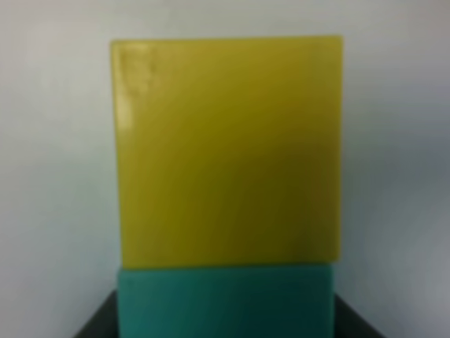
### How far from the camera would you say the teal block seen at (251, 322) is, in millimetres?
93 millimetres.

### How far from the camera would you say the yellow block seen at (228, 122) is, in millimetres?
89 millimetres.

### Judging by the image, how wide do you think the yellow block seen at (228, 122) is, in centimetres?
Best guess: 4.2 centimetres.

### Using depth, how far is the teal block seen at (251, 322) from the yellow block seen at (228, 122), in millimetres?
39 millimetres

